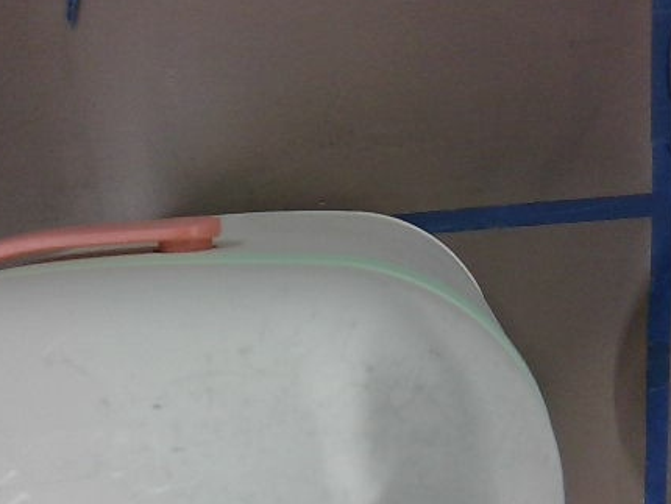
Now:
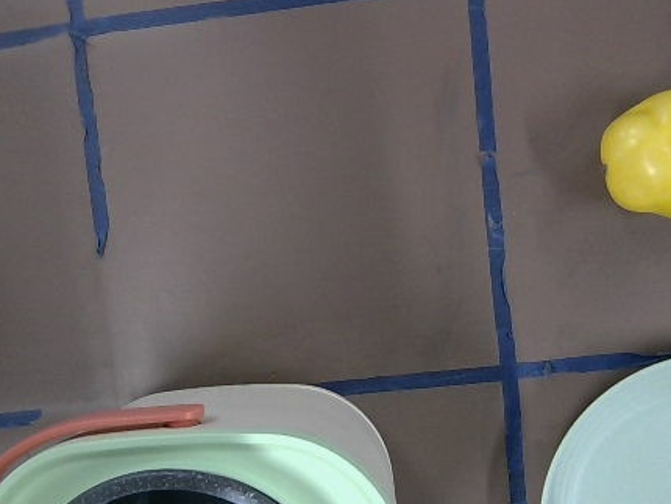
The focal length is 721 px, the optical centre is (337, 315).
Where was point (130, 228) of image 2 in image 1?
out of view
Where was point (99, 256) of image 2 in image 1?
[70, 25]
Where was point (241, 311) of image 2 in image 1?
[276, 108]
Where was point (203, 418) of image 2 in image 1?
[219, 240]
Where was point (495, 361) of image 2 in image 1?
[645, 187]
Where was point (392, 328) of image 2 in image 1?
[496, 136]
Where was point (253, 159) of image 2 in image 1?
out of view
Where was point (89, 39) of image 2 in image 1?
out of view
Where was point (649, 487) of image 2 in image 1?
out of view
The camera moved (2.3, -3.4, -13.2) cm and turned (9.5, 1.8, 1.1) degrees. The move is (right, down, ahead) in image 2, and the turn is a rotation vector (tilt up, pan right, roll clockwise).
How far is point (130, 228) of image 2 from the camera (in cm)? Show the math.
Same point in image 1: out of view, so can't triangulate
Depth ≈ 45.7 cm
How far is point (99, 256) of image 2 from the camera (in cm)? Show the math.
Same point in image 1: (70, 25)
Lens distortion: small
Corrected for the turn = (70, 25) rotated by (-9.5, -1.8, -1.1) degrees = (54, 159)
Parallax in y = 159 − 256 = -97 px
Pixels from centre = 159 − 315 = -156 px
Depth = (focal length × move down − pixels from centre × move ahead) ÷ parallax = (721 × (-3.4) − (-156) × (-13.2)) ÷ (-97) = (-2451.4 − 2059.2) ÷ (-97) = -4510.6 ÷ (-97) = 46.5 cm
